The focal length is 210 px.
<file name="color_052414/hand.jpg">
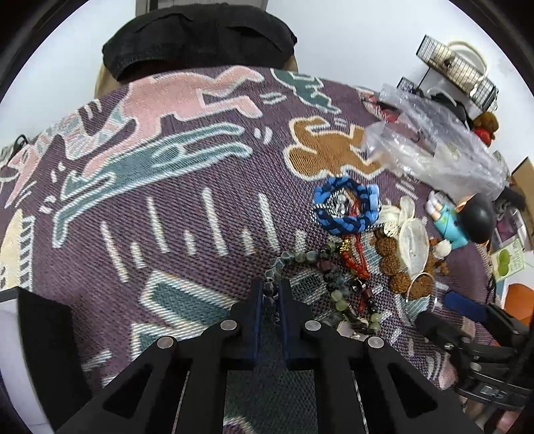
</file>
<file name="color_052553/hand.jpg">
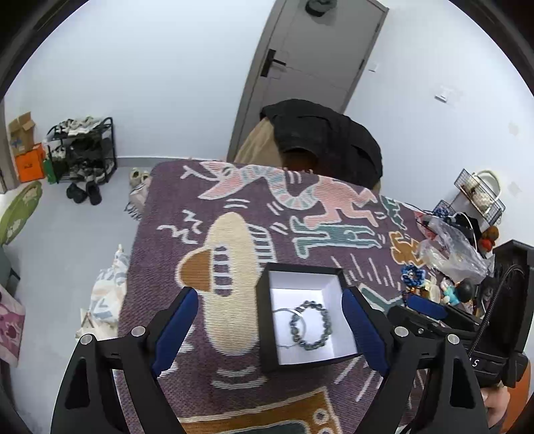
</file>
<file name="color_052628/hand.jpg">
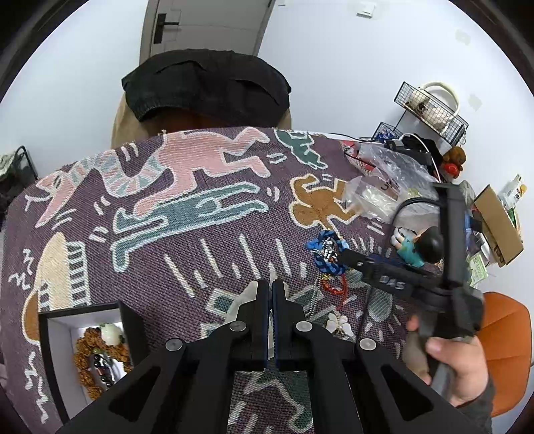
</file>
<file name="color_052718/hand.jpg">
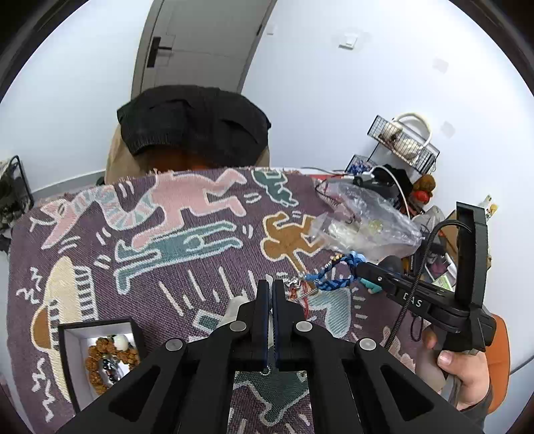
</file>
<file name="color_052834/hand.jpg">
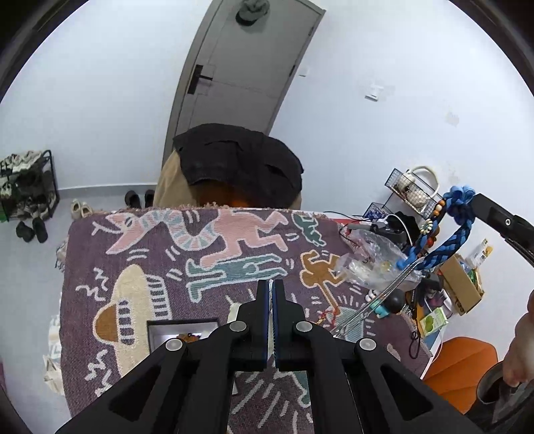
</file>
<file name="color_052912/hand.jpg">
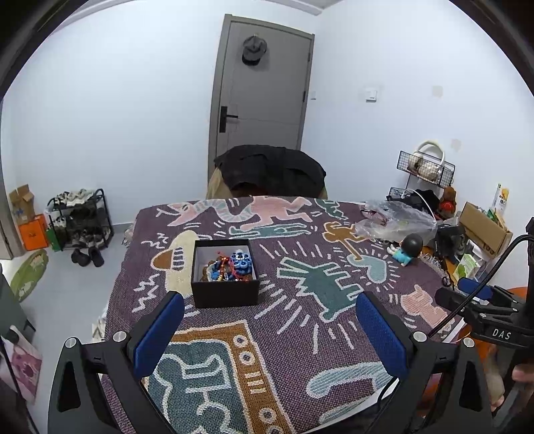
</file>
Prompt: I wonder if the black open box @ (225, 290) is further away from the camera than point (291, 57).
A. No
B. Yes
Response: A

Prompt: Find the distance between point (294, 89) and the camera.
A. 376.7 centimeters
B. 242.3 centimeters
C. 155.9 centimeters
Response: C

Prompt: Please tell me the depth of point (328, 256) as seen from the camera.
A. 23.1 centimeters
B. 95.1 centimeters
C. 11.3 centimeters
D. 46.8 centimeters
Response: D

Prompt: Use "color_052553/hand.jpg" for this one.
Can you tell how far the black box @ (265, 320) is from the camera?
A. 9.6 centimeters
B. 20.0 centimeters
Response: B

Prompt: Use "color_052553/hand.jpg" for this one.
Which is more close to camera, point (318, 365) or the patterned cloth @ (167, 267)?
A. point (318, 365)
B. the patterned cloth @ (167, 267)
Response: A

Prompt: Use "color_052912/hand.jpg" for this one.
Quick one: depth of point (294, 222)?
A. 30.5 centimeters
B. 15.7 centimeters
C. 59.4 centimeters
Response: C

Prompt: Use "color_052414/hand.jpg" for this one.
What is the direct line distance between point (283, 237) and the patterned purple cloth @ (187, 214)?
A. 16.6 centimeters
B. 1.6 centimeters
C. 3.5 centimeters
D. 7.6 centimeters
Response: D

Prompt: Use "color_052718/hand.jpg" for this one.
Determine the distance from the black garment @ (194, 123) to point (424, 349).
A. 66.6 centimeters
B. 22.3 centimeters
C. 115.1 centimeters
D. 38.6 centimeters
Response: A

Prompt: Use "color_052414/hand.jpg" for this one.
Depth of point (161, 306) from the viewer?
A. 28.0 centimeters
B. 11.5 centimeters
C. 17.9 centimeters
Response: B

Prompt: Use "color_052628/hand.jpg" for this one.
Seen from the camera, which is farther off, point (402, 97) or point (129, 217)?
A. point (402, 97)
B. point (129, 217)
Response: A

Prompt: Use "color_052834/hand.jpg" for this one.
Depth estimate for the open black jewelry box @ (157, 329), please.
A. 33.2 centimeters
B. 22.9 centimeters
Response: B

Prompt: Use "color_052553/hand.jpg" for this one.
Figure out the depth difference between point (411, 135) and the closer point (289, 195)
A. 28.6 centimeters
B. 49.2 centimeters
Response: B

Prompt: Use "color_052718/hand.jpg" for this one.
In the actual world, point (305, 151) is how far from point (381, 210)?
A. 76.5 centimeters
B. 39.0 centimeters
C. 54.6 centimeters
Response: A

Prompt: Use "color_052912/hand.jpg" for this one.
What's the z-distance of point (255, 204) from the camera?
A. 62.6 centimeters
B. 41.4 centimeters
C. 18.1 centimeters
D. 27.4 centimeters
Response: A

